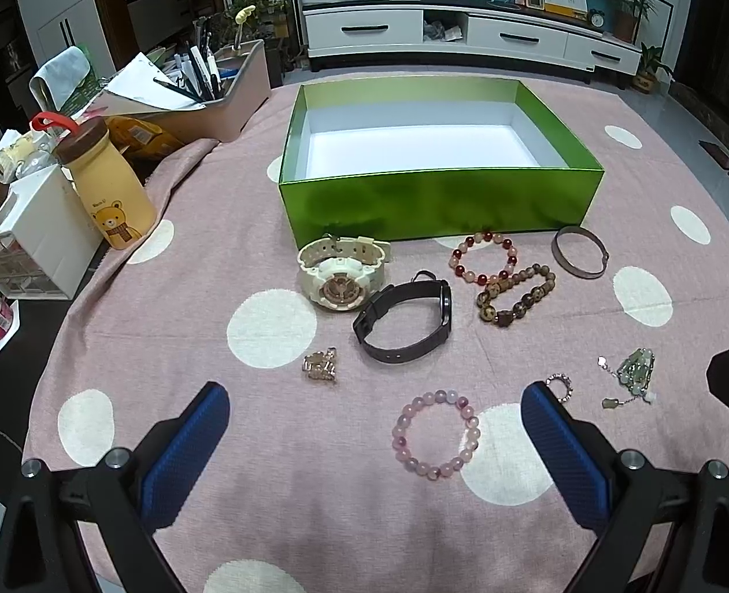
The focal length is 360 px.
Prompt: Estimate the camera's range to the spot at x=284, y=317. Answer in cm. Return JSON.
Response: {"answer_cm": 26.9}

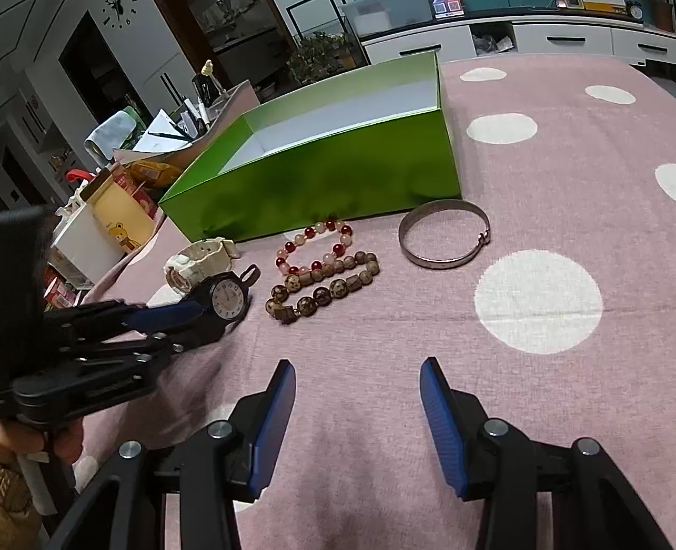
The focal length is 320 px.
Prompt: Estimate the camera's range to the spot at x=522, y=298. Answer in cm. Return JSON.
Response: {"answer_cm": 15.1}

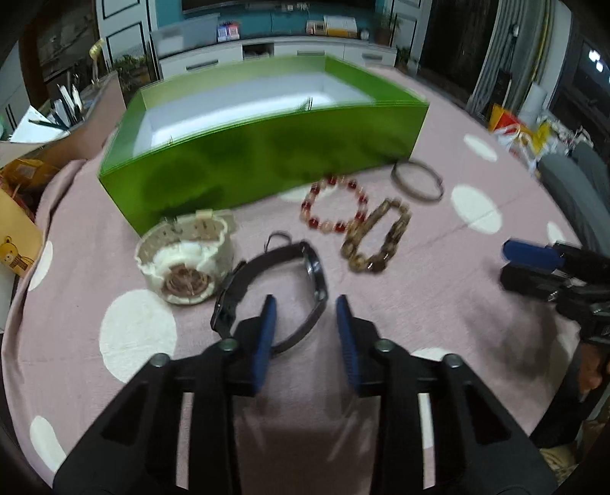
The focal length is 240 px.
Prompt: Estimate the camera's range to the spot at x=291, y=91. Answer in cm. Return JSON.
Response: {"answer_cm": 30.3}

